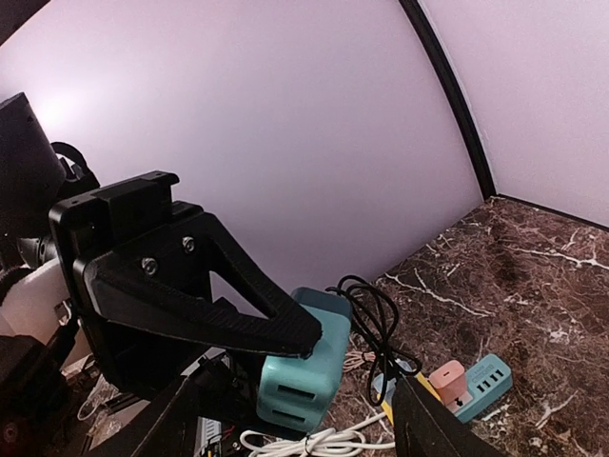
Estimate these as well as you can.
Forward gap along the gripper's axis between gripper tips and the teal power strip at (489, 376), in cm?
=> 15.9
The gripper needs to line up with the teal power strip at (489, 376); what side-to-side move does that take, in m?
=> right by 0.243
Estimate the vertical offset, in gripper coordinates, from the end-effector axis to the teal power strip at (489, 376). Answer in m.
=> down by 0.223
